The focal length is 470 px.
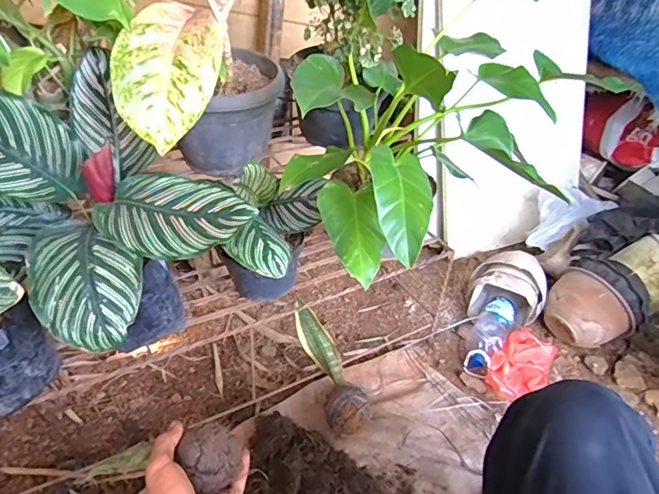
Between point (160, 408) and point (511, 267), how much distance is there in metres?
0.930

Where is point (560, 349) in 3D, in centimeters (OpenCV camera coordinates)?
(60.1, 26.7, 122.0)

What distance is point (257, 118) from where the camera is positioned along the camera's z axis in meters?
0.854

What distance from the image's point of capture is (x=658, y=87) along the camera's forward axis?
1.329 meters

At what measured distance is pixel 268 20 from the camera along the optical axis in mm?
1302

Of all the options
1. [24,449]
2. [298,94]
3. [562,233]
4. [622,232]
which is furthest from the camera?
[562,233]

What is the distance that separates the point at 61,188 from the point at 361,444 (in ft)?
2.422

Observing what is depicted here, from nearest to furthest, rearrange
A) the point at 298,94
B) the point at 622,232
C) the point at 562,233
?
the point at 298,94, the point at 622,232, the point at 562,233

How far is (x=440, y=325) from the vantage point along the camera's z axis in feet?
4.354

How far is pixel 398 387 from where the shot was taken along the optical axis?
110.2 cm

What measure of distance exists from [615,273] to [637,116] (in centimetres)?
78.3

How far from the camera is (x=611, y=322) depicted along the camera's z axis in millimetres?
1146

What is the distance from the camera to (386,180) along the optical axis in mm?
661

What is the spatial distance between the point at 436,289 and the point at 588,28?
3.177ft

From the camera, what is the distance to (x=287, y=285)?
92.0 cm

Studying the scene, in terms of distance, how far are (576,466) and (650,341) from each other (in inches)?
39.70

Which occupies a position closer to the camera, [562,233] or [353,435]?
[353,435]

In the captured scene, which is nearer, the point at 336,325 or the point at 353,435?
the point at 353,435

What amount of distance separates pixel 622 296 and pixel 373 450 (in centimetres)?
71.4

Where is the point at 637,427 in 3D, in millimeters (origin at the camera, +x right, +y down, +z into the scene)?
(292, 170, 445)

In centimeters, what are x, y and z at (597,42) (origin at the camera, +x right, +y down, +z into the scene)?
(87.3, -66.8, 153.2)

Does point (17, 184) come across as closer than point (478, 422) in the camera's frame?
Yes

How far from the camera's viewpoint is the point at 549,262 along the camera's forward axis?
4.654 feet
